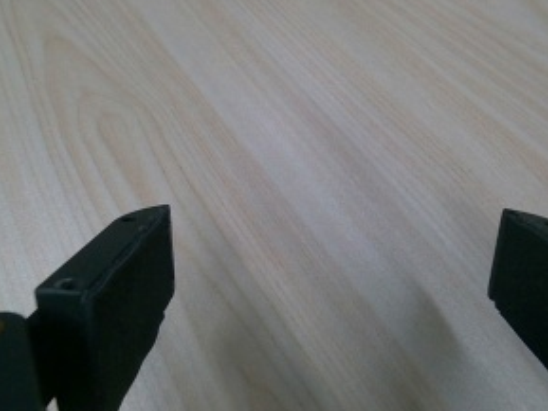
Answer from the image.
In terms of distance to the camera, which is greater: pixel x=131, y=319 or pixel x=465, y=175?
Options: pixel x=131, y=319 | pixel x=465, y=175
pixel x=465, y=175
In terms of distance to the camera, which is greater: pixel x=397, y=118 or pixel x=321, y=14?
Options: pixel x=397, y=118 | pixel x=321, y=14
pixel x=321, y=14
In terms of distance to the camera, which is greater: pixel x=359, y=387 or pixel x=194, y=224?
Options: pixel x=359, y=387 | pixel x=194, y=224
pixel x=194, y=224
